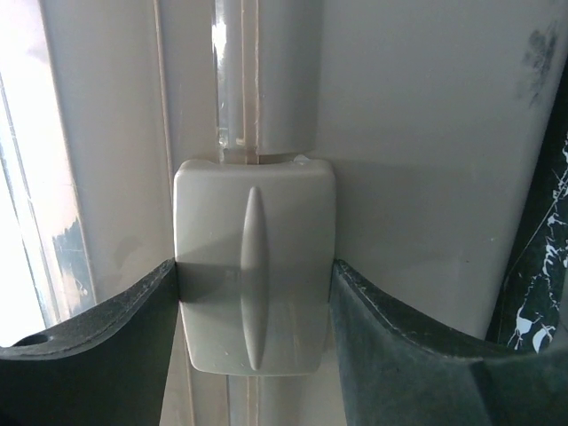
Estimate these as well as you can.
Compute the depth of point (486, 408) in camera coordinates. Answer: Approx. 5.1 centimetres
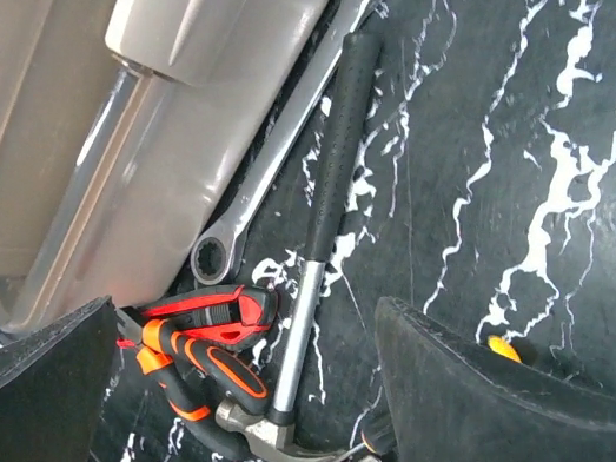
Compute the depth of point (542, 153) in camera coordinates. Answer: Approx. 24.2 centimetres
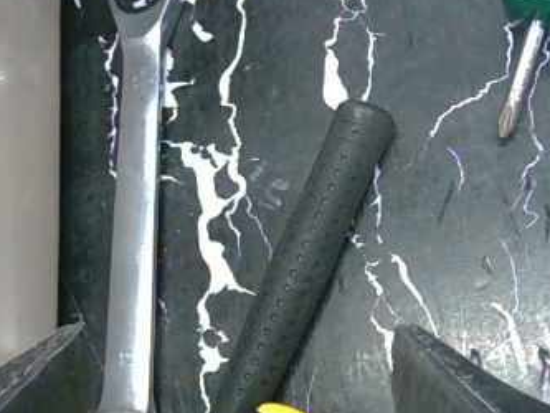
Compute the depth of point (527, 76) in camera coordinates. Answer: Approx. 24.0 centimetres
